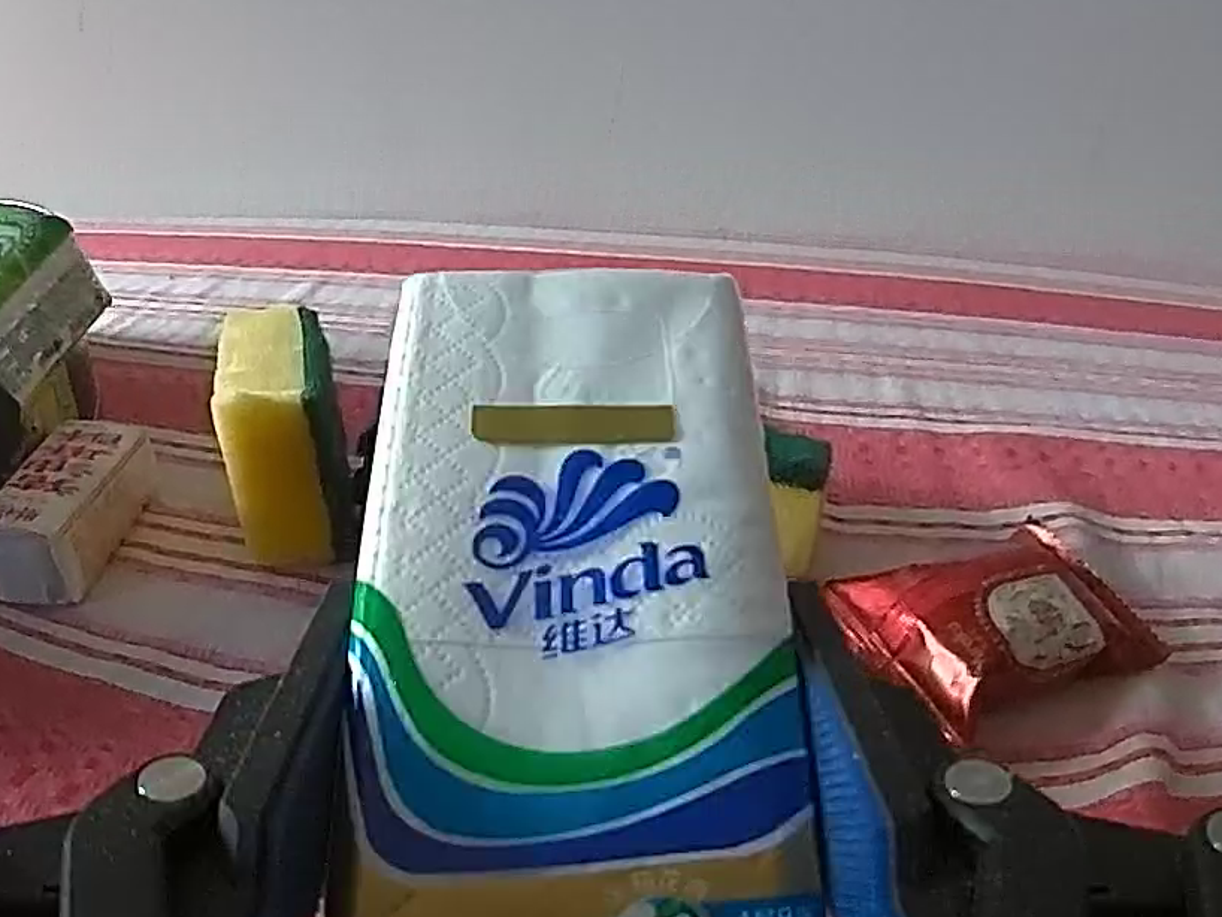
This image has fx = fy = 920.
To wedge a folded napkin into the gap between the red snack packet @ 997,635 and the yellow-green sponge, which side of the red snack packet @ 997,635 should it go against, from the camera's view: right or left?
left
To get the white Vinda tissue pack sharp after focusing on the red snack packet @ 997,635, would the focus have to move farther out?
no
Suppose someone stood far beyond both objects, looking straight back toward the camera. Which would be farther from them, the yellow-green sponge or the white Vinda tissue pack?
the white Vinda tissue pack
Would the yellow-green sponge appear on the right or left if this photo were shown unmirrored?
left
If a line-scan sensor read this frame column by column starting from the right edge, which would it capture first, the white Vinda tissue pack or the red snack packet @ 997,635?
the red snack packet
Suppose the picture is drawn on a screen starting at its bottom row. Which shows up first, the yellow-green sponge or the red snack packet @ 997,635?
the red snack packet
